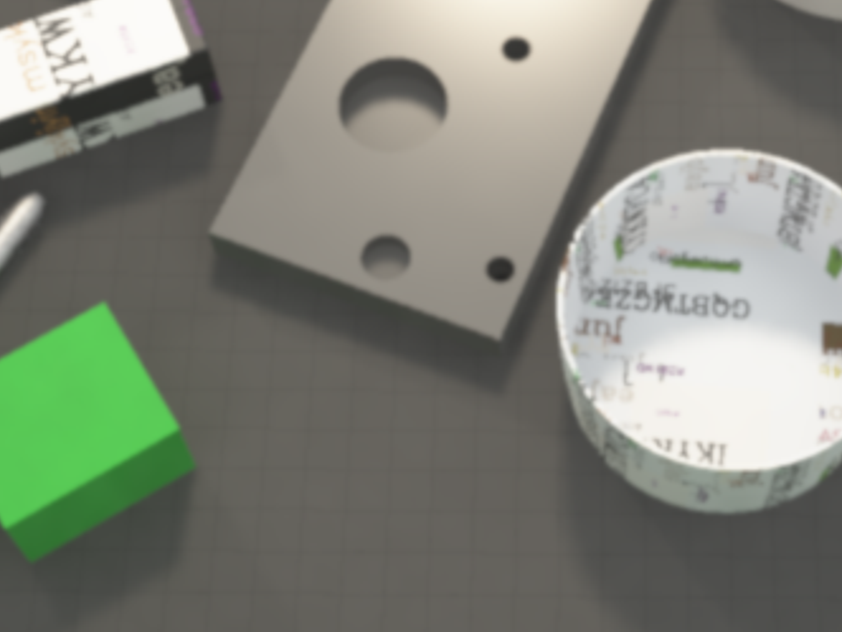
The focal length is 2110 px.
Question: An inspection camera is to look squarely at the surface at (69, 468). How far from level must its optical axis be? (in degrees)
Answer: 90

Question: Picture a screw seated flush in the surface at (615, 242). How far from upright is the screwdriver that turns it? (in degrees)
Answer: 85

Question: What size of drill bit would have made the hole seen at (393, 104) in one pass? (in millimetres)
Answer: 46

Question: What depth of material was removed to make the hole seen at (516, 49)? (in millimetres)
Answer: 13

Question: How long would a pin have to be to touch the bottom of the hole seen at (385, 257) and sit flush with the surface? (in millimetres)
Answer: 9

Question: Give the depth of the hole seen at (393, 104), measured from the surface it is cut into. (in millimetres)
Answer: 16

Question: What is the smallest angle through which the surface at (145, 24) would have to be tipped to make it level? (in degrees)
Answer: 0

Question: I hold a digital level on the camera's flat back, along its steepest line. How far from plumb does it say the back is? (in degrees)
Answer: 66

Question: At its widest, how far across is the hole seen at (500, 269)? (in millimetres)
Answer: 12

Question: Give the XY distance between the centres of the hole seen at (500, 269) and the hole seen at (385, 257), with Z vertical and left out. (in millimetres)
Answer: 46

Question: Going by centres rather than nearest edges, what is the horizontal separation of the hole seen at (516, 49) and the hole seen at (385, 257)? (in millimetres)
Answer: 109

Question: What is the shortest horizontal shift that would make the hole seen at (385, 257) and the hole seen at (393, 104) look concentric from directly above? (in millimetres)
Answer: 70

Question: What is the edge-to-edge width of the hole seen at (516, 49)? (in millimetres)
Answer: 13

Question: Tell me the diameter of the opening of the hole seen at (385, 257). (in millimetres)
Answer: 20

